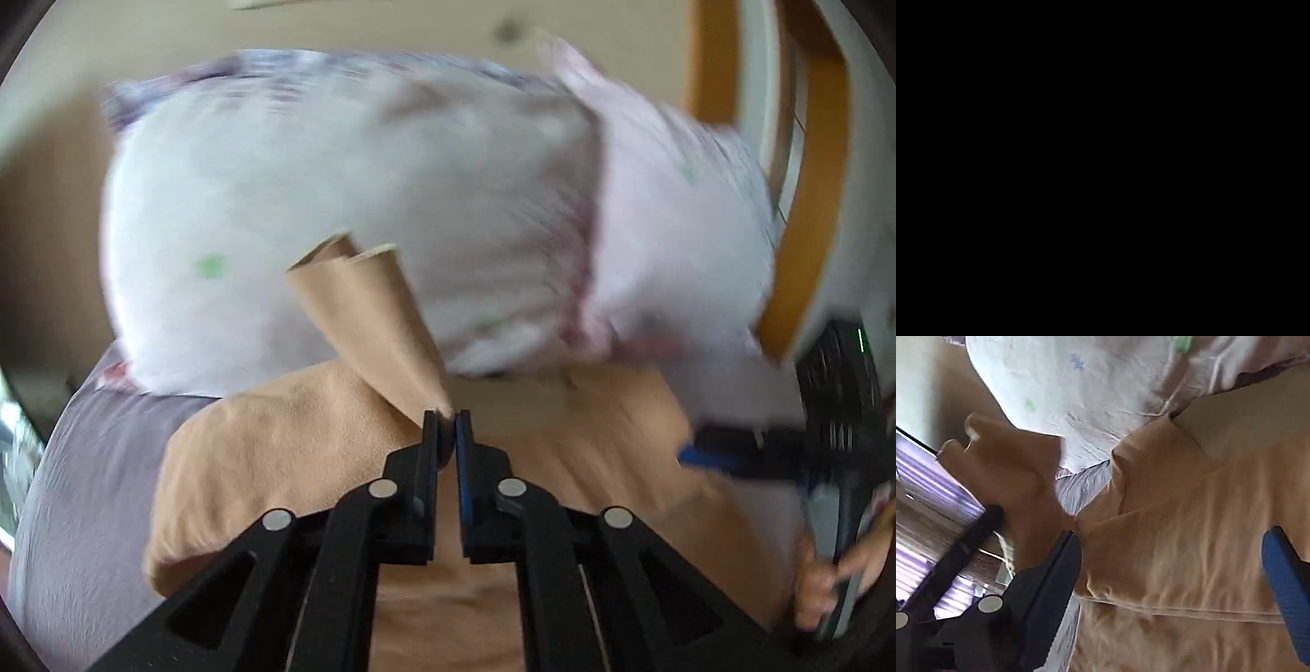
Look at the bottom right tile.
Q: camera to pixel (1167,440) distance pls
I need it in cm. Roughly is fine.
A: Roughly 34 centimeters.
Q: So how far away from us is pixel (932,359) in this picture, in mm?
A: Roughly 763 millimeters.
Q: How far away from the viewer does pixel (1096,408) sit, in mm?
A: Roughly 369 millimeters.
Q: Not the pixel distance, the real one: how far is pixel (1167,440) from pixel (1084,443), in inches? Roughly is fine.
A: Roughly 5 inches.
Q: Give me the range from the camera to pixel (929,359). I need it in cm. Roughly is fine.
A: Roughly 76 centimeters.
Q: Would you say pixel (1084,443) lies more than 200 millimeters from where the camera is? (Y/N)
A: Y.
